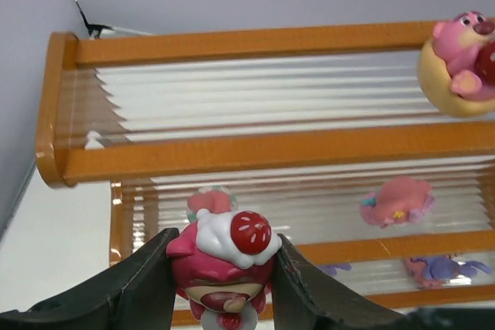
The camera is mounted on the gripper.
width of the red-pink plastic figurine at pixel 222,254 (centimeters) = 4.0
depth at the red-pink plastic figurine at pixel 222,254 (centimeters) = 11.7
